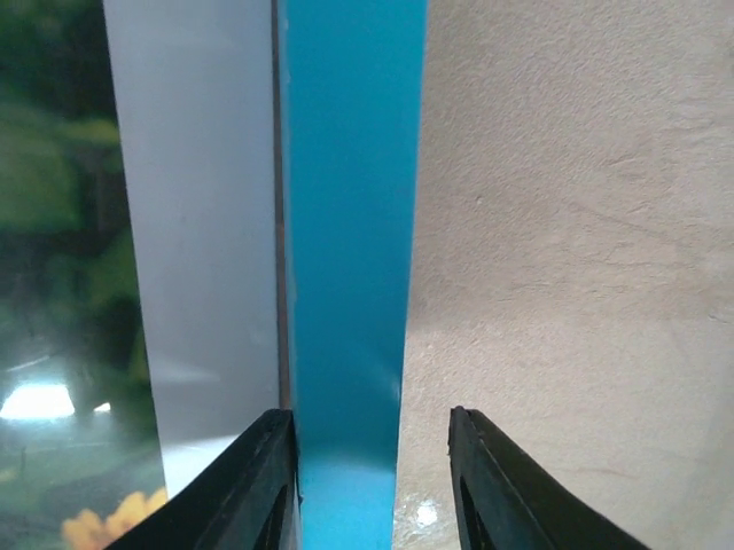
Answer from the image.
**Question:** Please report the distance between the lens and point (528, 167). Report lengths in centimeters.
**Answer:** 11.2 cm

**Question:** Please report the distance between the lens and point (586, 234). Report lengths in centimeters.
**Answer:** 12.7 cm

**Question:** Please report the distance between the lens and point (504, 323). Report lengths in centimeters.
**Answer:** 12.7 cm

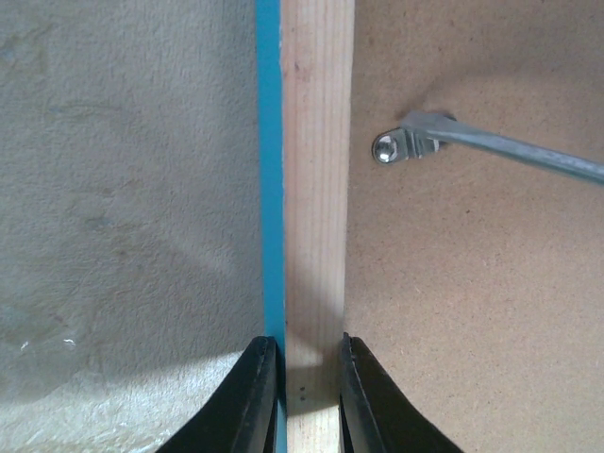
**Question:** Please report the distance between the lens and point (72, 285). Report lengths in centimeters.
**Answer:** 8.4 cm

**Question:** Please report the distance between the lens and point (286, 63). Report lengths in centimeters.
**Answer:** 6.7 cm

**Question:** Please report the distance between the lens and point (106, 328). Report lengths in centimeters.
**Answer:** 8.9 cm

